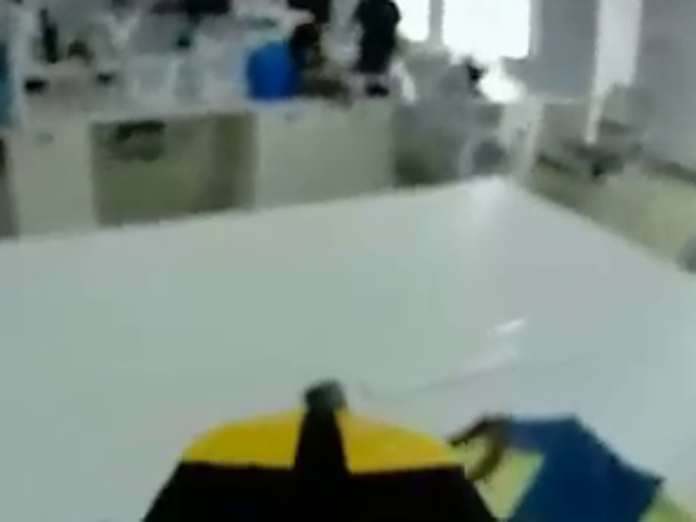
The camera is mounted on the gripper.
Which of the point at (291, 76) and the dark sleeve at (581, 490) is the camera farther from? The point at (291, 76) is the more distant one.
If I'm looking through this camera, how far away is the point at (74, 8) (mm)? 4569mm, roughly.
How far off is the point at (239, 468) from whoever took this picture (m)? I'd estimate 0.087m.
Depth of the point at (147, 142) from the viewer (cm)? I'd estimate 453.0cm.
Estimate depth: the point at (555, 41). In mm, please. It's roughly 4028mm from the lens.
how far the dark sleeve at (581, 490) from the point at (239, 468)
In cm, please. They're about 47.2cm apart.
